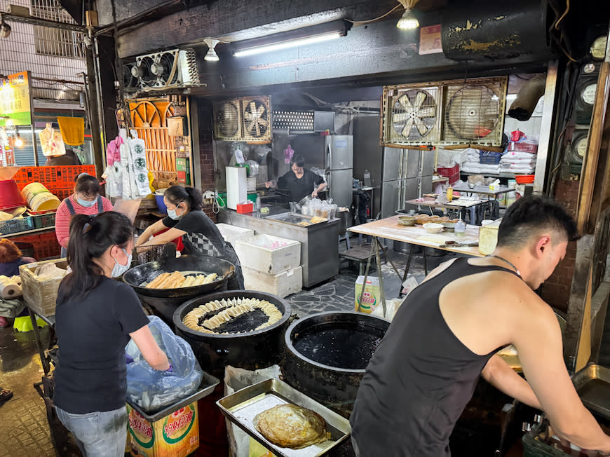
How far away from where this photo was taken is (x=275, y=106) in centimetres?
985

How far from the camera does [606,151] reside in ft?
7.86

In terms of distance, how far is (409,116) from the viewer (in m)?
5.82

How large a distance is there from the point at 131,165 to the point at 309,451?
399 centimetres

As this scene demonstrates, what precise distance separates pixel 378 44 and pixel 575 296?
155 inches

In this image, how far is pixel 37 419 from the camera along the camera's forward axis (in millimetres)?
4125

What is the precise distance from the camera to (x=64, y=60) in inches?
567

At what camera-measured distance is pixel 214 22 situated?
5.88 m

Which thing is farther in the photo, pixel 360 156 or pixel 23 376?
pixel 360 156

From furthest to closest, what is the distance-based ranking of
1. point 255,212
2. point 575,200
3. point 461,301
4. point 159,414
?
point 255,212, point 575,200, point 159,414, point 461,301

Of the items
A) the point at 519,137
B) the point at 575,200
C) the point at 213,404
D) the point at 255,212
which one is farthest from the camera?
the point at 519,137

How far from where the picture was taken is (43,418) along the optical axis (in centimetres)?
414

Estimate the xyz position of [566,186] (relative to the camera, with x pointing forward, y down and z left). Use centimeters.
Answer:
(462, -48, -297)

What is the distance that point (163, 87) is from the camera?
23.8 ft

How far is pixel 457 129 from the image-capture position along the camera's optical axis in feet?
17.7

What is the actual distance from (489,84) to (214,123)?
5505 mm

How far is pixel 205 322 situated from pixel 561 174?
13.8 feet

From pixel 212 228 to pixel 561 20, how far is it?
414 cm

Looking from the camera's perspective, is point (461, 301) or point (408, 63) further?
point (408, 63)

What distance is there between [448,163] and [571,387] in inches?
624

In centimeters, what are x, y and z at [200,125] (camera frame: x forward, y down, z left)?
(844, -215, 218)

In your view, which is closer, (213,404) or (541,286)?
(213,404)

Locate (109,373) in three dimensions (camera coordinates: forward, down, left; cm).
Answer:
(245, 88, 118)
